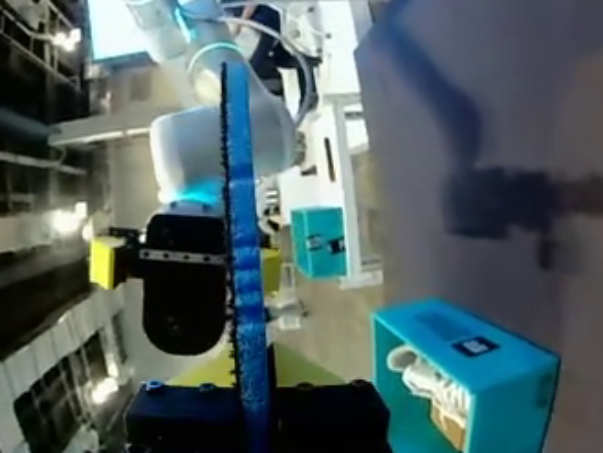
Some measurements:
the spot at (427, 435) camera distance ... 27.8 inches
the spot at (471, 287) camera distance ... 24.0 inches
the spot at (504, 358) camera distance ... 17.0 inches
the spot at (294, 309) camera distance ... 285.1 inches
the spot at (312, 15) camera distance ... 140.9 inches
